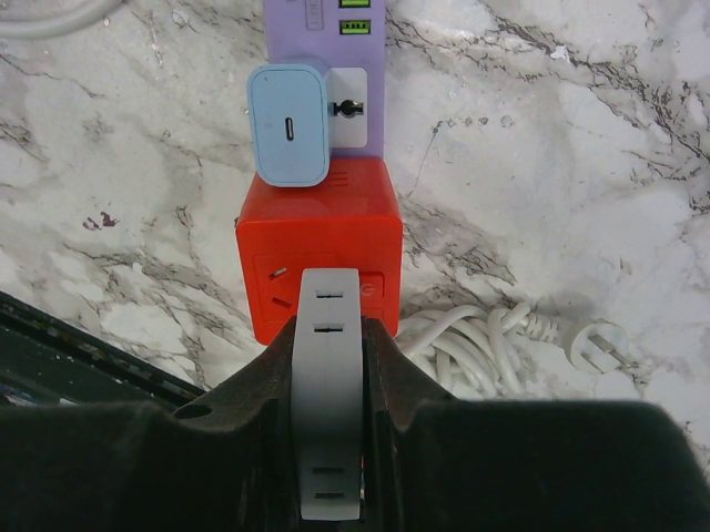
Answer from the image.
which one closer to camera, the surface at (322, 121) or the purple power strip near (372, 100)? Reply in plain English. The surface at (322, 121).
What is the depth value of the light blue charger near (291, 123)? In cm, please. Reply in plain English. Approximately 15.4 cm.
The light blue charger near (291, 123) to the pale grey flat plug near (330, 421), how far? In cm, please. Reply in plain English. I'd say 10.5 cm.
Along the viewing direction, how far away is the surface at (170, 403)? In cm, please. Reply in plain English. Maybe 33.6 cm.
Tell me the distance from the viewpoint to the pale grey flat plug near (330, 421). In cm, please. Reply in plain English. Roughly 9.5 cm.
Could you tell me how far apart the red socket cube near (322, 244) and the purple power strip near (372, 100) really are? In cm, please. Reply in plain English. I'd say 7.5 cm.
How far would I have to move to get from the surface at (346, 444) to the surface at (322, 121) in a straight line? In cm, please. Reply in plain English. It comes to 10.7 cm.
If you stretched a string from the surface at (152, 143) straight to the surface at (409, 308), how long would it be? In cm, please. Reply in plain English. Somewhere around 17.9 cm.
